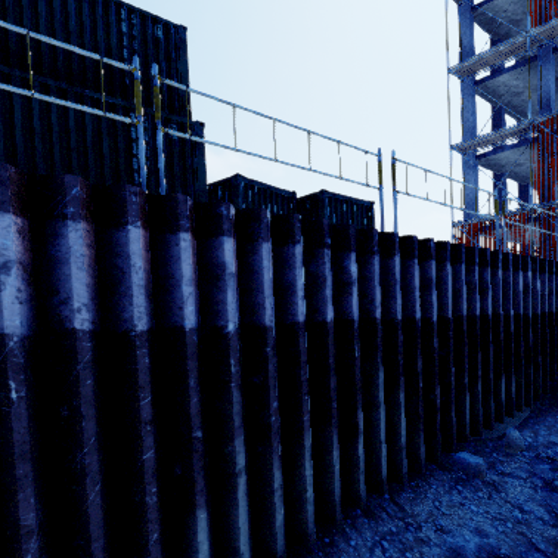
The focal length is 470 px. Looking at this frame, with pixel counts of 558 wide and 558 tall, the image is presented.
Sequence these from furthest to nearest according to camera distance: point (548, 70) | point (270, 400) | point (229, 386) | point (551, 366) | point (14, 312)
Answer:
1. point (548, 70)
2. point (551, 366)
3. point (270, 400)
4. point (229, 386)
5. point (14, 312)

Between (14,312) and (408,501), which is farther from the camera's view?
(408,501)

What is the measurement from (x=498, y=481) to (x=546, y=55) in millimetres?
24989

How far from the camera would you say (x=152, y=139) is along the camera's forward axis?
8.74m

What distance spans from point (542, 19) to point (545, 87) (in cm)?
328

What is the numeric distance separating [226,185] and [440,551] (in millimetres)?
9771

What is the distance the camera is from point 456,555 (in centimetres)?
539

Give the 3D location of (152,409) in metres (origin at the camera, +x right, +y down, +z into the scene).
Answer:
(-1.13, 1.19, 4.10)

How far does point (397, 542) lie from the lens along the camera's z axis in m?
5.41

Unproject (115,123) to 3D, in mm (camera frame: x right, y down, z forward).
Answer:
(-2682, -2465, 8292)

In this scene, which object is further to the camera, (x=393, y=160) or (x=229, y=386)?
(x=393, y=160)

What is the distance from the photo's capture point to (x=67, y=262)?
12.5ft

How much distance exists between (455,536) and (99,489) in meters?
4.61

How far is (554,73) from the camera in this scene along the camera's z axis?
2542 centimetres

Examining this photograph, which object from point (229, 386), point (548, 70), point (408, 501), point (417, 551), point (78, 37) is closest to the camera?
point (229, 386)

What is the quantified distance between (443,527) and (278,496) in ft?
8.34

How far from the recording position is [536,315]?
10478 mm

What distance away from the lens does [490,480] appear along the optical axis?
6.91 meters

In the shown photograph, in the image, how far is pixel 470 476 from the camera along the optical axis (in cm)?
697

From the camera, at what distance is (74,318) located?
12.3ft

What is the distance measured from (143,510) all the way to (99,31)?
29.9 feet

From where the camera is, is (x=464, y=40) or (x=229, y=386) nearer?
(x=229, y=386)

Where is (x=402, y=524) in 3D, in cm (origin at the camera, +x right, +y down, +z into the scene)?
(161, 322, 572)
